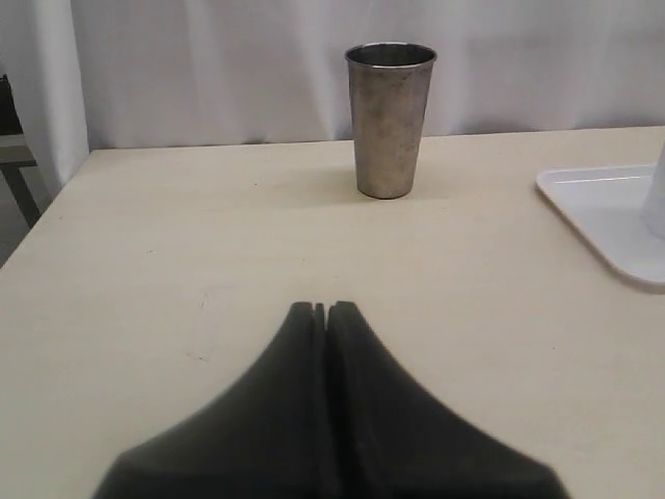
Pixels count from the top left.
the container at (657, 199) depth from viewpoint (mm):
469
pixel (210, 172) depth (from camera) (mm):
609
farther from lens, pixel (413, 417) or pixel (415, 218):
pixel (415, 218)
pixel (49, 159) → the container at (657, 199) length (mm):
641
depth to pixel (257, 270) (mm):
441
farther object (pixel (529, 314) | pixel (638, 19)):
pixel (638, 19)
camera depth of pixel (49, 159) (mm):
603
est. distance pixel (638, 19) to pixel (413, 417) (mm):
729
